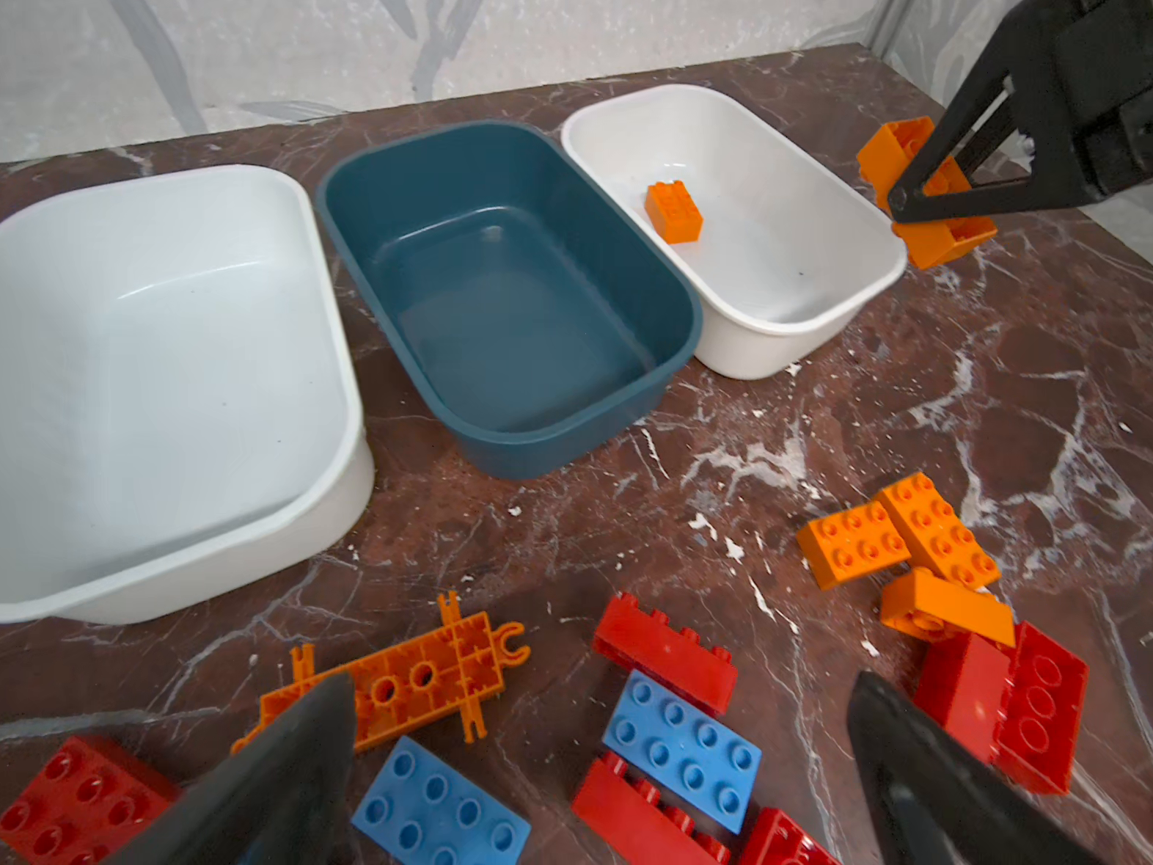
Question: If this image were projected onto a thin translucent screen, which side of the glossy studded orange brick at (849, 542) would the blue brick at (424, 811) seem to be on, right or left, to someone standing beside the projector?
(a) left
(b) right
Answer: a

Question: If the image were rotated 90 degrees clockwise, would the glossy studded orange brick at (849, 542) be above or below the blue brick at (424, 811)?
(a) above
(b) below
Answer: b

